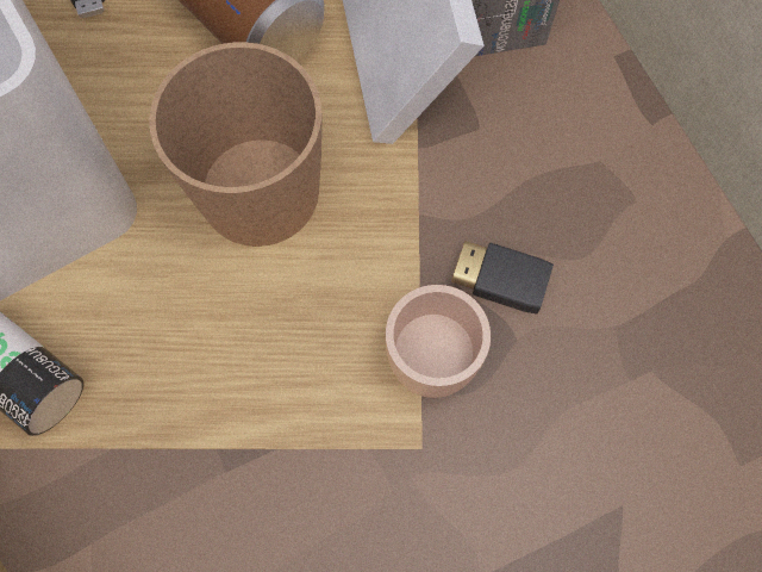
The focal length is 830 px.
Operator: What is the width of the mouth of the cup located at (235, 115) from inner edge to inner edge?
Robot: 2.7 inches
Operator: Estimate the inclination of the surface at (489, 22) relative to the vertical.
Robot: 0 degrees
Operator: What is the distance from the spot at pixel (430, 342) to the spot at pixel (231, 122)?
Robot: 5.8 inches
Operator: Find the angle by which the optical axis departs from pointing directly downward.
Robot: 19 degrees
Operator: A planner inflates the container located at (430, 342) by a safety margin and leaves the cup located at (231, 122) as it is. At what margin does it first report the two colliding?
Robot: 2.6 inches
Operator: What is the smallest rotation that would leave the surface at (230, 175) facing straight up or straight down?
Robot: 0 degrees
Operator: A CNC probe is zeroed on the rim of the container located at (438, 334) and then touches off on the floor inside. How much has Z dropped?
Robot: 1.2 inches
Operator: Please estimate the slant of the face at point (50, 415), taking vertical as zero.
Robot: 0 degrees
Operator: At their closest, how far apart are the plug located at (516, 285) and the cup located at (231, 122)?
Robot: 3.0 inches
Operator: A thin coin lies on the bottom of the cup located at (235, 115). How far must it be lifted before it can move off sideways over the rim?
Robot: 2.8 inches
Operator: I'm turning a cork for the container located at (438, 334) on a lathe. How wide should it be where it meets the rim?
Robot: 1.5 inches
